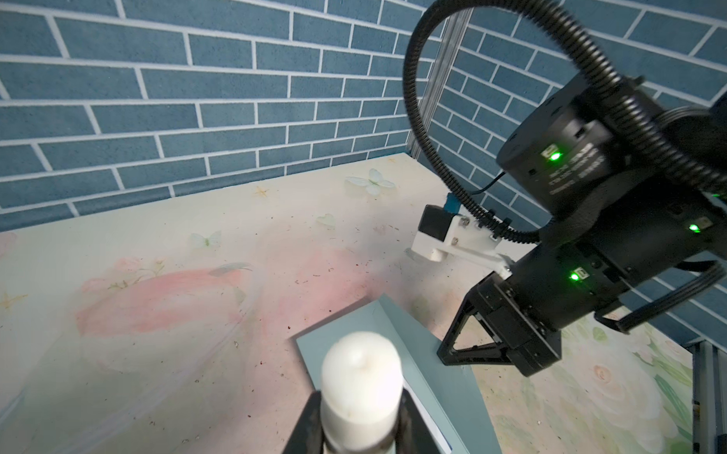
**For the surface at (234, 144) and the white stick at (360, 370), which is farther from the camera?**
the surface at (234, 144)

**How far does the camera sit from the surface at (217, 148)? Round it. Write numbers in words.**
eighteen inches

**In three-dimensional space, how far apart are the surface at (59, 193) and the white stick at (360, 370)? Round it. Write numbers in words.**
twenty-one inches

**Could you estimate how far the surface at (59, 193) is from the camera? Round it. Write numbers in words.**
fourteen inches

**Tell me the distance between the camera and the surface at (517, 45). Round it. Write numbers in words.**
twenty-four inches

